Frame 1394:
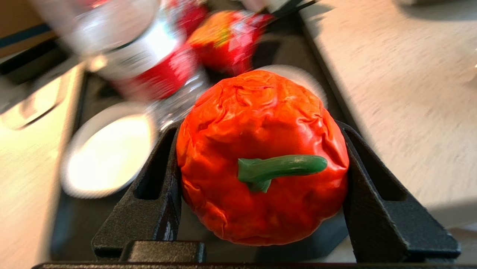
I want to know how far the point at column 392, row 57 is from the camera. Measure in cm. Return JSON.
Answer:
{"answer_cm": 25.7}
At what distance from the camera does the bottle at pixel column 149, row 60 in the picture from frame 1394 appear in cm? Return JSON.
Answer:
{"answer_cm": 18.5}
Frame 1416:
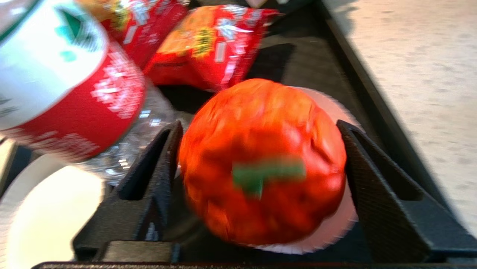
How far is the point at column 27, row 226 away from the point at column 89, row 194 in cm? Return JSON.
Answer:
{"answer_cm": 6.0}
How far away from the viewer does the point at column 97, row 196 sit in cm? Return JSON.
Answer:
{"answer_cm": 19.9}
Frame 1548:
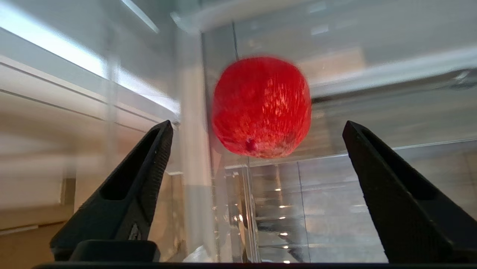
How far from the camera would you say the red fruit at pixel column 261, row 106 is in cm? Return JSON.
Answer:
{"answer_cm": 15.9}
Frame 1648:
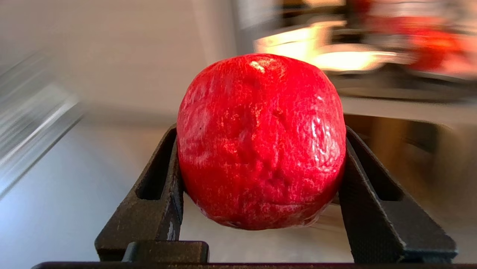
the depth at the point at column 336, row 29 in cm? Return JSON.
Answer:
{"answer_cm": 61.1}
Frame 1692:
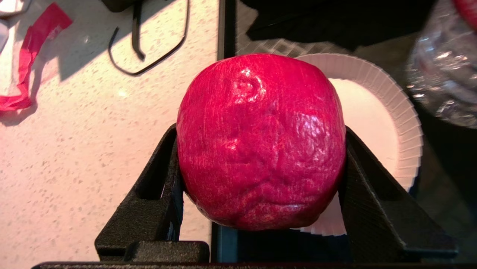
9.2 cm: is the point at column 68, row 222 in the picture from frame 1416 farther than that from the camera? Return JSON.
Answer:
{"answer": true}
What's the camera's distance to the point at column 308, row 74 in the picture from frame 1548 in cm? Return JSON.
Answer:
{"answer_cm": 21.6}
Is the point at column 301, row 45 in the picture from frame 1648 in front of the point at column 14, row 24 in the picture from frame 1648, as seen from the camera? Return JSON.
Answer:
{"answer": false}
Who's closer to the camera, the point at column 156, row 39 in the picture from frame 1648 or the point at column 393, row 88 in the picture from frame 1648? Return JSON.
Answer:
{"answer": "point at column 156, row 39 in the picture from frame 1648"}
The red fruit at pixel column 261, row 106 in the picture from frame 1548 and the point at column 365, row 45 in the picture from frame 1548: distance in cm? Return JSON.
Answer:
{"answer_cm": 11.4}
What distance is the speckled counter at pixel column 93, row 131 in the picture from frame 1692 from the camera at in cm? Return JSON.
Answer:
{"answer_cm": 22.5}
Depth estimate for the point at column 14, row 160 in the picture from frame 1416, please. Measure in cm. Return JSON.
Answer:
{"answer_cm": 24.0}
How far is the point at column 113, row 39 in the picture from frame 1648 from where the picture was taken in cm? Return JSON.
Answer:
{"answer_cm": 36.6}
